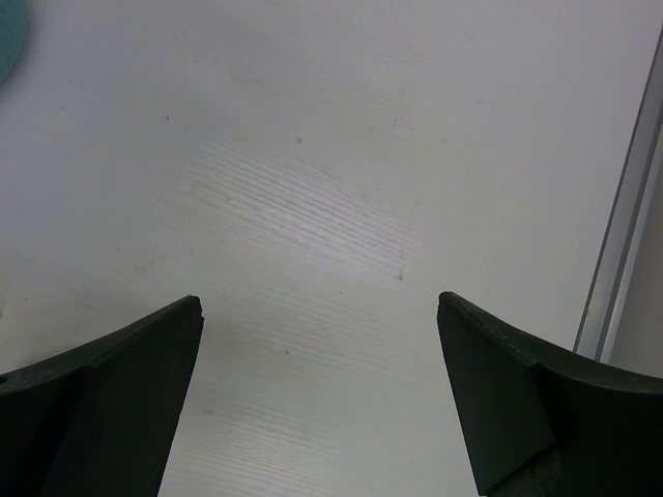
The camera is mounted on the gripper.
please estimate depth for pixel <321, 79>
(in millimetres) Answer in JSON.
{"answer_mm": 291}
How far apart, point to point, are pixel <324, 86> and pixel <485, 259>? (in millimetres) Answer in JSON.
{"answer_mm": 182}
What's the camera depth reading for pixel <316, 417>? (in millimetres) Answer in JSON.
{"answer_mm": 287}
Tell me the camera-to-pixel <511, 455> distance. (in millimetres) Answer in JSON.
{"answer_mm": 88}
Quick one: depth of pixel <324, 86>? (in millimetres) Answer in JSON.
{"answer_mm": 292}
